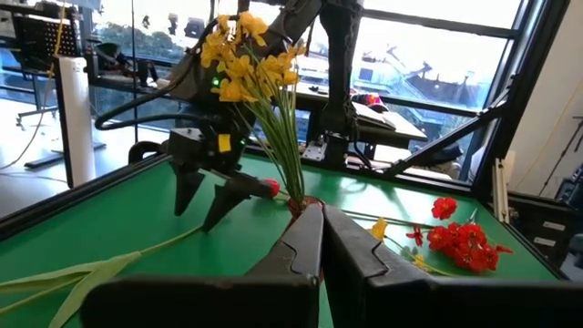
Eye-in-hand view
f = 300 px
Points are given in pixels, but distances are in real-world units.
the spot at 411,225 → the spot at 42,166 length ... 292.4 centimeters.
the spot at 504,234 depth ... 56.8 centimeters.
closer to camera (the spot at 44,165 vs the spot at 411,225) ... The spot at 411,225.
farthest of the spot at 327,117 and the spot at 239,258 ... The spot at 327,117.
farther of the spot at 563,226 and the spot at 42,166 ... The spot at 42,166.
